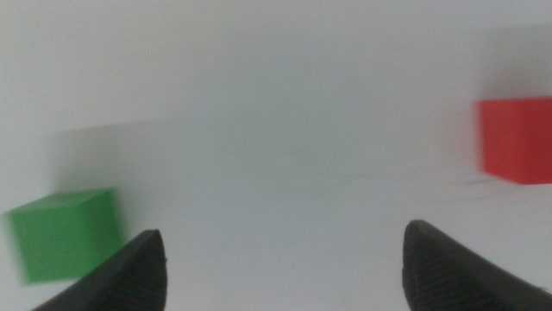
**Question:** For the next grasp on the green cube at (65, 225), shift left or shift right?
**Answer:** left

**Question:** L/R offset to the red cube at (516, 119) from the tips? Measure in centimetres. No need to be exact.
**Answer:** right 14 centimetres

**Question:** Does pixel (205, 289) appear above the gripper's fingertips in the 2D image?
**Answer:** no

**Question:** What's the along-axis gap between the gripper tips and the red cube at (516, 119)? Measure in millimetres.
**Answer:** 121 millimetres

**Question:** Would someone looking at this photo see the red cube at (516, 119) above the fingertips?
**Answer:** yes

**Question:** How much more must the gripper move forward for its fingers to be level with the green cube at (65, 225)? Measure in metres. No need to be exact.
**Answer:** 0.11 metres

